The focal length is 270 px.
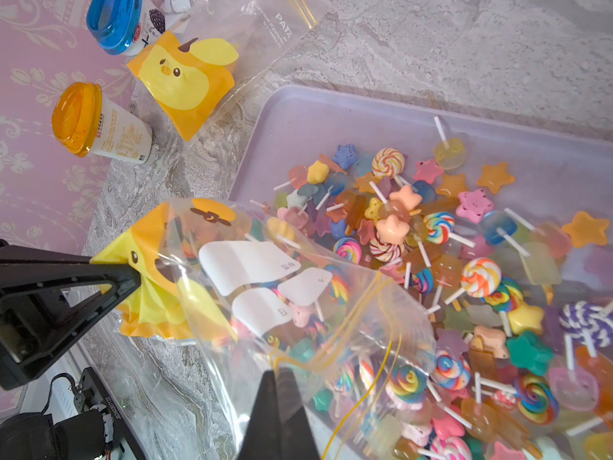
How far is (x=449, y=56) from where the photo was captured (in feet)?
0.831

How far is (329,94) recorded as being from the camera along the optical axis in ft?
0.929

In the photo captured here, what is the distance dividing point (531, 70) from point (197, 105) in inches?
12.13

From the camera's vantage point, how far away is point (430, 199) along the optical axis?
232 millimetres

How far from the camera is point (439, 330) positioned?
0.214 meters

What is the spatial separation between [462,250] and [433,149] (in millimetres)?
81

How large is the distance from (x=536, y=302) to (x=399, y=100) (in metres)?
0.182

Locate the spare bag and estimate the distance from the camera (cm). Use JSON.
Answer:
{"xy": [187, 80], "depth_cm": 28.5}

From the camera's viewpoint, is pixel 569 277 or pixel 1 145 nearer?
pixel 569 277

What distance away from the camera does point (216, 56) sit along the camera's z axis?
281 mm

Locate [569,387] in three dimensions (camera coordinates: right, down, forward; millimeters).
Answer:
(157, 89, 186)

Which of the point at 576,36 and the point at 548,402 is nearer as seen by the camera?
the point at 548,402

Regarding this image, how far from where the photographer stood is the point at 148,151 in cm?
42.3

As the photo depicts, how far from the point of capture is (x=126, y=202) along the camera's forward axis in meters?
0.445

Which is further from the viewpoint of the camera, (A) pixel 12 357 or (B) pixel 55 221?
(B) pixel 55 221

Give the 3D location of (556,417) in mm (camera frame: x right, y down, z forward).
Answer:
(152, 108, 189)

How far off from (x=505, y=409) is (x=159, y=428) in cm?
39.4

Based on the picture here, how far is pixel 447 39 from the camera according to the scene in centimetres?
25.6
